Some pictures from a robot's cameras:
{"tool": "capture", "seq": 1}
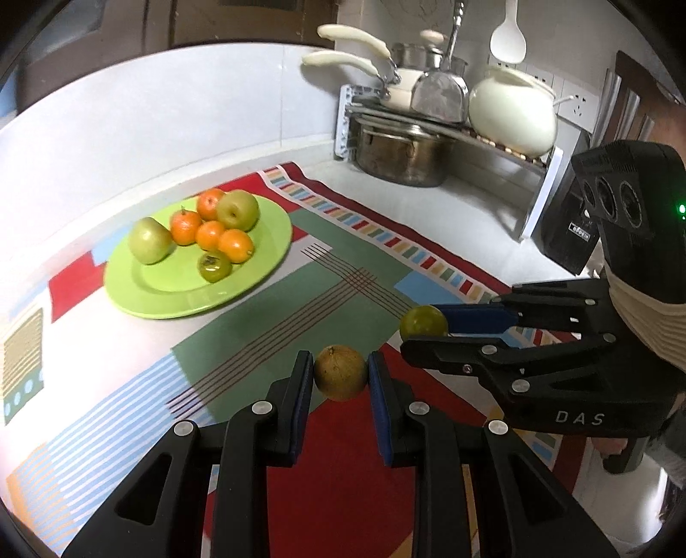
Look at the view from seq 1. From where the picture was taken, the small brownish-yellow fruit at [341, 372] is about 4.4 inches away.
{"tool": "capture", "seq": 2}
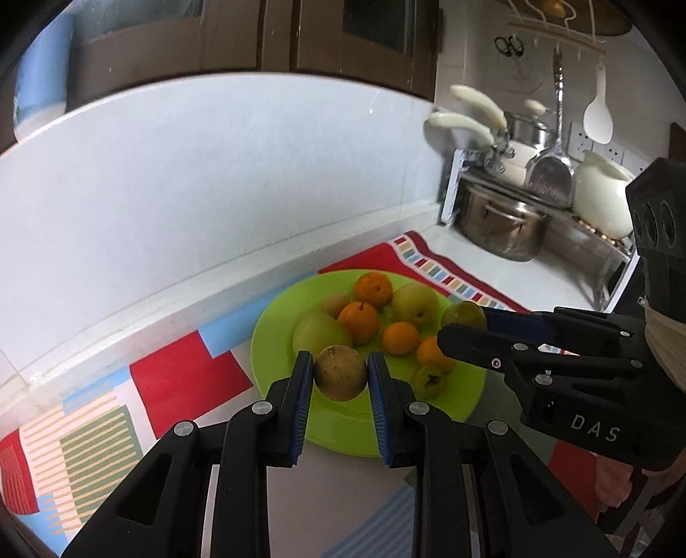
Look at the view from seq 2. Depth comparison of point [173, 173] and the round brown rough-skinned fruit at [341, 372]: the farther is point [173, 173].
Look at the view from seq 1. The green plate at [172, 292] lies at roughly 8.2 inches from the camera.
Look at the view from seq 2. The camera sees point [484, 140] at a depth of 14.1 inches.
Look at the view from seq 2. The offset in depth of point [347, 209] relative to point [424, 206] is -5.0 inches.
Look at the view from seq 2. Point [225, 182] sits 8.3 inches from the camera.
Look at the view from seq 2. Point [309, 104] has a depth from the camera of 8.7 inches.
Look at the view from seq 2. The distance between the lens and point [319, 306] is 11.0 inches.
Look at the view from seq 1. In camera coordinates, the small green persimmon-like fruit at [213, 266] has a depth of 8.3 inches.
